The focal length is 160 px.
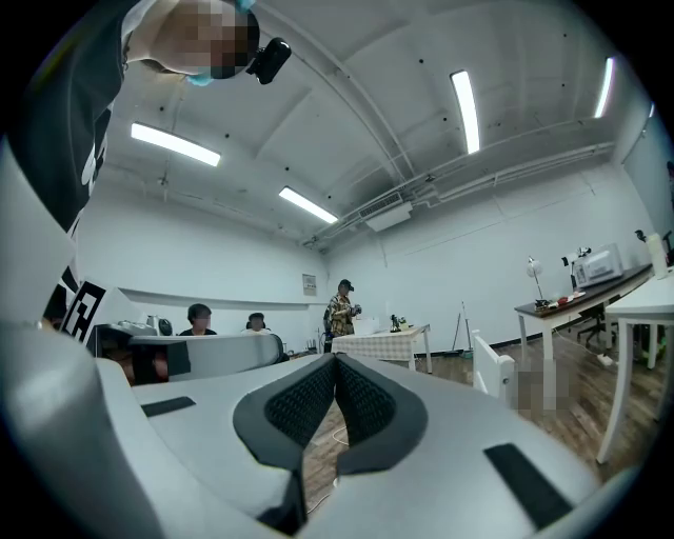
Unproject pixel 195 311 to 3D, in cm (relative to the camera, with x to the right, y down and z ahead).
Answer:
(-133.8, 35.5, 117.8)

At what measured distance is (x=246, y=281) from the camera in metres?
2.818

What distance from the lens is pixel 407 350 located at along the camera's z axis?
137.0 cm

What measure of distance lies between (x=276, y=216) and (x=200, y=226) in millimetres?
1554

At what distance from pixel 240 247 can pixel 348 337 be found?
8.630ft

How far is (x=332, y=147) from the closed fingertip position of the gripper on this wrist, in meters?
2.898

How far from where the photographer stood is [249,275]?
9.454 ft

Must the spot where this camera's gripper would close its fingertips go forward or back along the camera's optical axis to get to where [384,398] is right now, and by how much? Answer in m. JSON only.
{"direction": "back", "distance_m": 0.027}

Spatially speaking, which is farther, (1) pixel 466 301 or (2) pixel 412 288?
(2) pixel 412 288

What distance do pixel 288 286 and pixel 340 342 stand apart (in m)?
2.076

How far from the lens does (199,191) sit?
6.605 feet

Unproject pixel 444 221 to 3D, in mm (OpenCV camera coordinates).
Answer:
(2233, -1076, 2815)

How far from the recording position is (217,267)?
8.000 ft

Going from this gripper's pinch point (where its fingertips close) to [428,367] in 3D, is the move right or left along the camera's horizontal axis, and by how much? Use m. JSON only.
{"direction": "right", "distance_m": 1.369}

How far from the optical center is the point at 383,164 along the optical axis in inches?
89.90

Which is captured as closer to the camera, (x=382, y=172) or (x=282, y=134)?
(x=282, y=134)

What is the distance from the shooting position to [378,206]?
9.521 feet

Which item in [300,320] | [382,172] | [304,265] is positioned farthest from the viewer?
[304,265]

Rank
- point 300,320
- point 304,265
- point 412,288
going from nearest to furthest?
point 412,288 → point 300,320 → point 304,265

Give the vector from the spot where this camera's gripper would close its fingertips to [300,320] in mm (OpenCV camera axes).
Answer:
(-851, 1061, 3498)

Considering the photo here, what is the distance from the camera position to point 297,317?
3561 mm

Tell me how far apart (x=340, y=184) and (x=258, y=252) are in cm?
219.1

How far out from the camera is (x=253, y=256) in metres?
3.042

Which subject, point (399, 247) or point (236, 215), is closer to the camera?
point (236, 215)

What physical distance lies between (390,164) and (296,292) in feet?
10.881

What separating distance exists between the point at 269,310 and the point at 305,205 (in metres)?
2.166

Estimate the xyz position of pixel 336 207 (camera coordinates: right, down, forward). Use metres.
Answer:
(-0.012, -1.510, 3.473)
